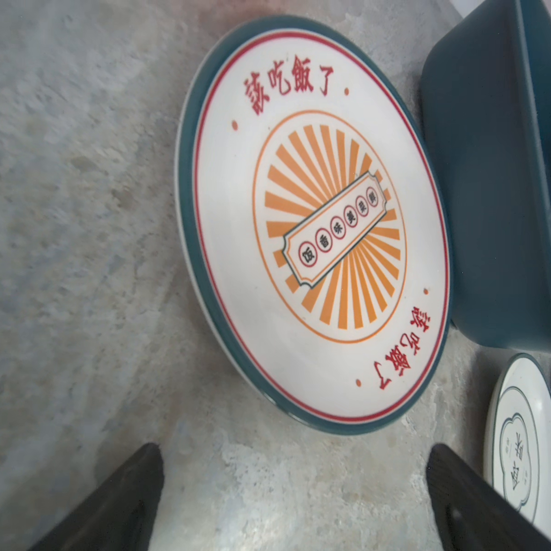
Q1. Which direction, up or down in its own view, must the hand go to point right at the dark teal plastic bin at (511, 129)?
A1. Up

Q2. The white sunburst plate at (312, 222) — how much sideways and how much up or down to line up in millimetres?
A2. Right by 7 millimeters, up by 43 millimeters

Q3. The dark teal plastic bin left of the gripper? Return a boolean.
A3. False

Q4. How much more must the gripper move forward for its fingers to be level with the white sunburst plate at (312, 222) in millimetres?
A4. Roughly 86 millimeters

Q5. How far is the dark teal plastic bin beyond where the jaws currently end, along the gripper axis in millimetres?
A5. Roughly 136 millimeters

